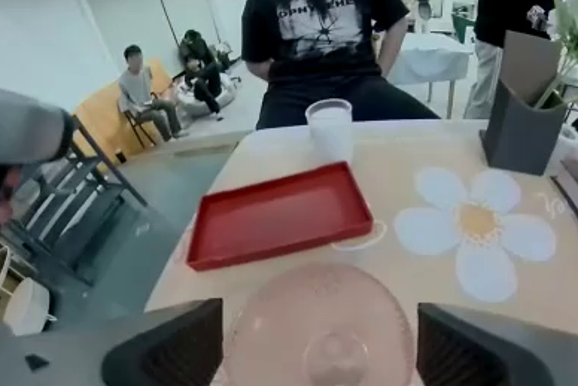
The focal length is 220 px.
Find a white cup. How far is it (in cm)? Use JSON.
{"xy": [328, 127], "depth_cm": 25.3}
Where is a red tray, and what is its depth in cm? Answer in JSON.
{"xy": [280, 216], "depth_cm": 25.1}
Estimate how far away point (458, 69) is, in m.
1.443
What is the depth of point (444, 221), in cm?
21.4
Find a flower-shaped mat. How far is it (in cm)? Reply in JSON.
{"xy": [477, 228], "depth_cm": 19.9}
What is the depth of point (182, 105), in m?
2.509
